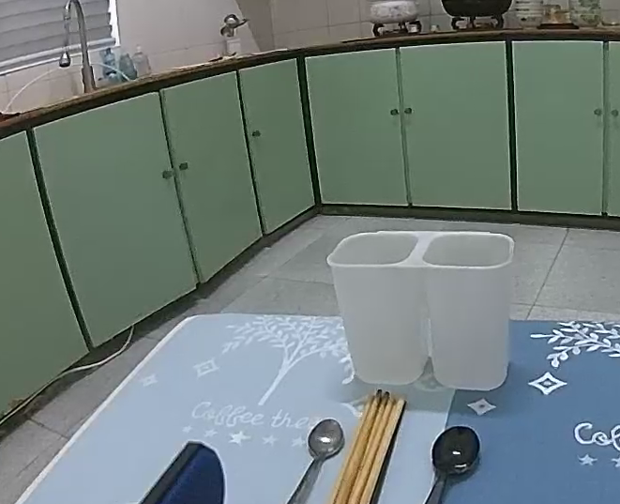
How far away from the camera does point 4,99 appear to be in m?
1.88

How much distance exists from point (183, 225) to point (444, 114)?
1.11 metres

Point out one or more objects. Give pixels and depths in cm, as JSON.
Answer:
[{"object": "white two-compartment utensil holder", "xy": [423, 307], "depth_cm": 47.3}, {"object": "metal spoon", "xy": [298, 495], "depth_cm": 39.9}, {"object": "black spoon", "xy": [439, 495], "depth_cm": 36.5}]

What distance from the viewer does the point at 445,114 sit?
2245 millimetres

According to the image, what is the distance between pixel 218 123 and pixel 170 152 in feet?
0.89

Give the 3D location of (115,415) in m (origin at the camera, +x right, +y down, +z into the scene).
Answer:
(-0.204, 0.157, 0.546)

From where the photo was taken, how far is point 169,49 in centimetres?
255.2

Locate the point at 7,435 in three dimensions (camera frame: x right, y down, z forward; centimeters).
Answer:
(-91.1, 49.1, 145.0)

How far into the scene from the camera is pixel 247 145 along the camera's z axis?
7.441ft

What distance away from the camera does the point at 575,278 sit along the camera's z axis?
1718mm

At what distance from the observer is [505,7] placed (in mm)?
2191

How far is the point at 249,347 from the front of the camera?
62.3 cm

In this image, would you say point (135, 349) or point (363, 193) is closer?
point (135, 349)

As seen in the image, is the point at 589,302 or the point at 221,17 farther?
the point at 221,17

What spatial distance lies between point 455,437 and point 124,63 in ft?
7.58

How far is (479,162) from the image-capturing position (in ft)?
7.36

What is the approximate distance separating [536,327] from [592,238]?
1.65m

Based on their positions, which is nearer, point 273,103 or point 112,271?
point 112,271
